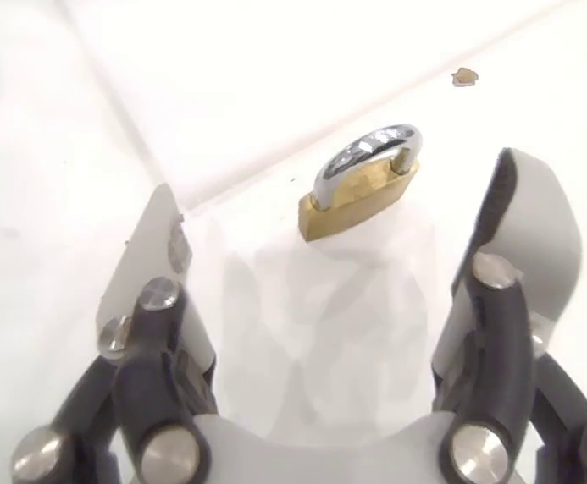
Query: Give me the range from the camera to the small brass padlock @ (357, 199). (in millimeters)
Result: ~149 mm.
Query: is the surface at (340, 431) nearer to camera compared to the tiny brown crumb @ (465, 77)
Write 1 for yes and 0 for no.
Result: 1
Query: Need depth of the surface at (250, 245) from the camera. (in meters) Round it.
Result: ~0.17 m.
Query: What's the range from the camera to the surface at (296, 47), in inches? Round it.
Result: ~7 in.
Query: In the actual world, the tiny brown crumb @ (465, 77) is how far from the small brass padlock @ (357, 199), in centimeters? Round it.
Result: ~10 cm.
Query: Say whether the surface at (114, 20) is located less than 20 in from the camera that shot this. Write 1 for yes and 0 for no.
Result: 1
